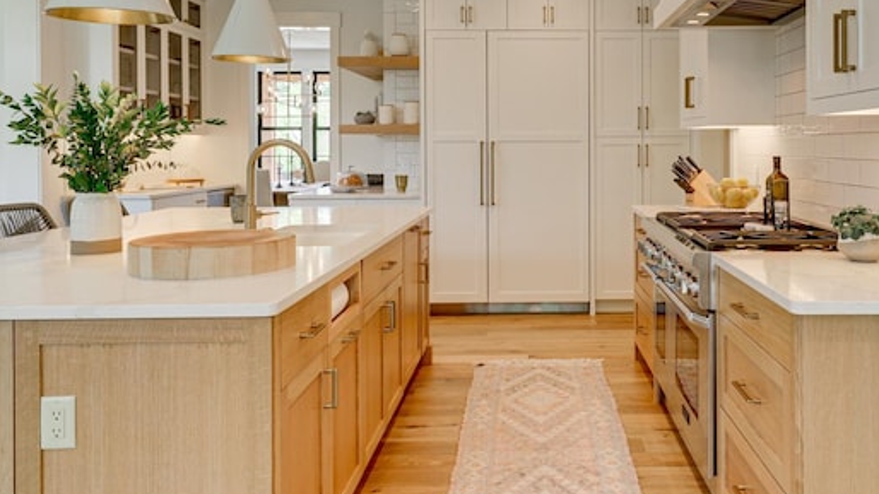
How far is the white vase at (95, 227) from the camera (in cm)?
233.0
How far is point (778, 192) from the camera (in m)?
2.955
